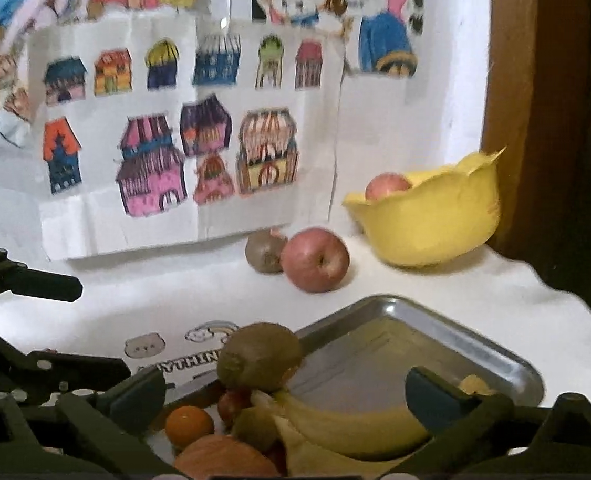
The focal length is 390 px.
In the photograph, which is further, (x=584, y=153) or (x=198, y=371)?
(x=584, y=153)

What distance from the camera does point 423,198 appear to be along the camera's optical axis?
15.17 inches

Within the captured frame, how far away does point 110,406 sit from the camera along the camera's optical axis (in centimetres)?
8.7

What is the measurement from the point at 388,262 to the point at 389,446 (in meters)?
0.30

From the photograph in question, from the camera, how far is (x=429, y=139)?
23.25 inches

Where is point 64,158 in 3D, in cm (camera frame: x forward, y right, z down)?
(36.8, -24.8, -9.3)

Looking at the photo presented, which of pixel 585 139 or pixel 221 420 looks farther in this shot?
pixel 585 139

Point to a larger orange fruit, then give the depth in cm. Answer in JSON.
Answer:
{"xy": [224, 458], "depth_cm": 16.7}

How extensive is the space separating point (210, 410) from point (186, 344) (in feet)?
0.29

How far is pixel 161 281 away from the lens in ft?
1.45

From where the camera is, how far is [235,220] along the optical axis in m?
0.48

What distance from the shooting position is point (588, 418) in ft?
0.21

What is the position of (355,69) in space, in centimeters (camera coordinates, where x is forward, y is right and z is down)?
(48.5, 8.0, -22.7)

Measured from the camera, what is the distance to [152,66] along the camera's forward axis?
1.212 ft

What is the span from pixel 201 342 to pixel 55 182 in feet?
0.79

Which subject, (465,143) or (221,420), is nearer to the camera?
(221,420)

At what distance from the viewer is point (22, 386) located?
129 millimetres

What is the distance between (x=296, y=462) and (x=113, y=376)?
11.4cm
